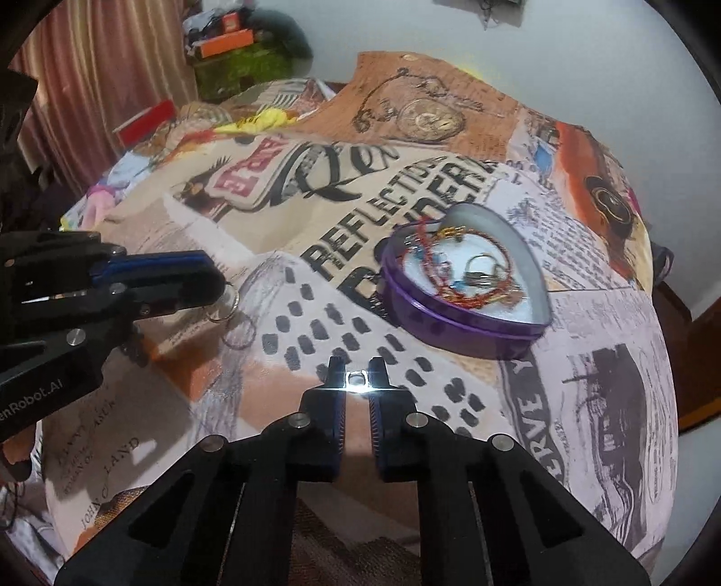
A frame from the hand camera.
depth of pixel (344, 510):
0.08 m.
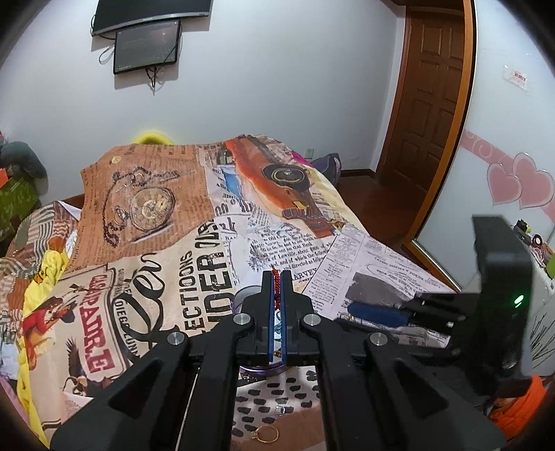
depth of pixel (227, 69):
1.04 m.
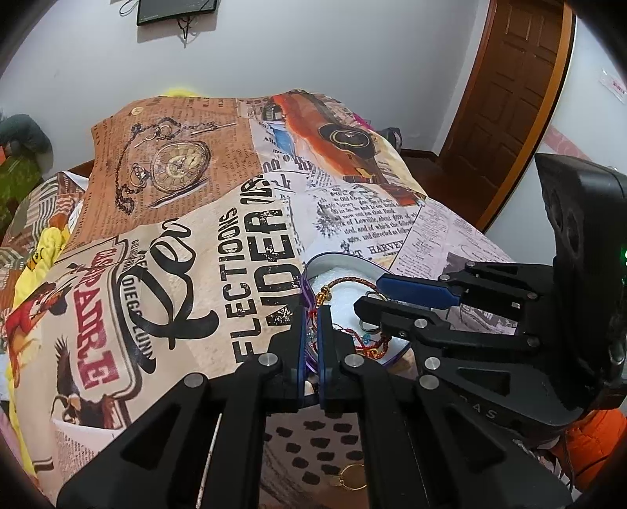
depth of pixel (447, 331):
0.10 m.
